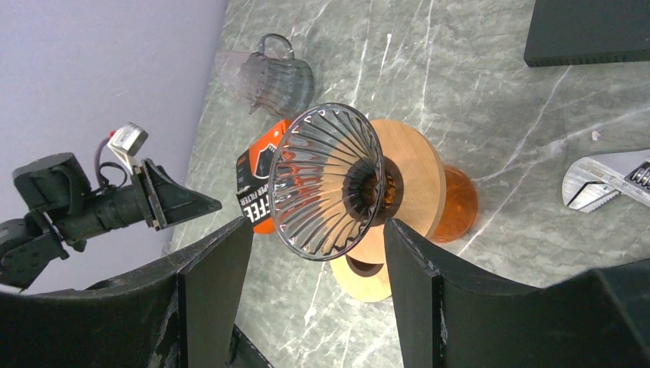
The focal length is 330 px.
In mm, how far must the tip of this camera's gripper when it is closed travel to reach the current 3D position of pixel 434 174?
128

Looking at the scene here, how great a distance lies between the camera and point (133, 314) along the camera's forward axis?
0.061m

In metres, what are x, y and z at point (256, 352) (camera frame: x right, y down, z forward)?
(-0.130, 0.295, 0.575)

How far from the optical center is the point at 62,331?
4.8 cm

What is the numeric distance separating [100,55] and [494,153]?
74.0 centimetres

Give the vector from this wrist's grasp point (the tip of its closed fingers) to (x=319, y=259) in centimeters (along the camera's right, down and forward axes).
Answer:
(-0.2, 3.2, 7.1)

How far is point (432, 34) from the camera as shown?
0.414m

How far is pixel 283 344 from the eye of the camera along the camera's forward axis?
1.749 feet

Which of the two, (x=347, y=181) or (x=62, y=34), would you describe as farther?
(x=62, y=34)

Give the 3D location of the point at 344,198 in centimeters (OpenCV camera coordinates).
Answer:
(1.1, 1.4, 27.5)

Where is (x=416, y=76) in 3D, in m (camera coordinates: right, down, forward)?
(0.109, -0.135, 0.424)

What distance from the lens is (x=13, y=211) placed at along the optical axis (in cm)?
62.9

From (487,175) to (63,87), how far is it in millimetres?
757

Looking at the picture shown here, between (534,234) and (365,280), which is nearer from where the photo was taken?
(534,234)

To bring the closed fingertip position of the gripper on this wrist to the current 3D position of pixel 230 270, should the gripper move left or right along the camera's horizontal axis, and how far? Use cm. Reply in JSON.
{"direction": "left", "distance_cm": 3.0}

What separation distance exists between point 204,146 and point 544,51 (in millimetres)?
691

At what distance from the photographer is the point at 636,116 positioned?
27.8 cm

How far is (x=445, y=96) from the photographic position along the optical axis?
1.293 ft

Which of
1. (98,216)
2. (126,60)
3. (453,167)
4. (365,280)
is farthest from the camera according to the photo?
(126,60)

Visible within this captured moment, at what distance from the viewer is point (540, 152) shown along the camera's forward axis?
0.322 metres

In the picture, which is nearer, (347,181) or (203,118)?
(347,181)

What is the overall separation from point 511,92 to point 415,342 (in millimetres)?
329

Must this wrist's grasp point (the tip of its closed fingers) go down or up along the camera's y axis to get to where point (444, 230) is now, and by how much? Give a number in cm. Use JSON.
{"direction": "down", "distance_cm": 3.0}

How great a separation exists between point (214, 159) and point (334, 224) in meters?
0.564

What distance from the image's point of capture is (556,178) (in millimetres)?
311

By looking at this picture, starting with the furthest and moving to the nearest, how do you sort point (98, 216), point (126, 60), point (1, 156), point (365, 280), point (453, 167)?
point (126, 60)
point (1, 156)
point (98, 216)
point (365, 280)
point (453, 167)
